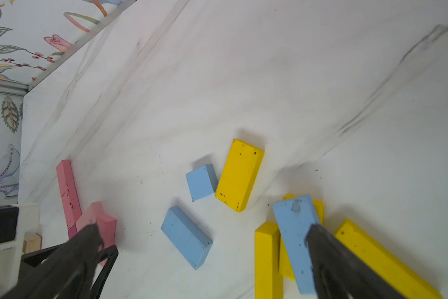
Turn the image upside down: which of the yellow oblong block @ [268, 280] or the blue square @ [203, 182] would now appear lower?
The blue square
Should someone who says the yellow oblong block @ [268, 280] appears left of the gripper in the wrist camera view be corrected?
Yes
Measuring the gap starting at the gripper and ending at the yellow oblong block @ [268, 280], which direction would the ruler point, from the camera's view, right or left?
Right
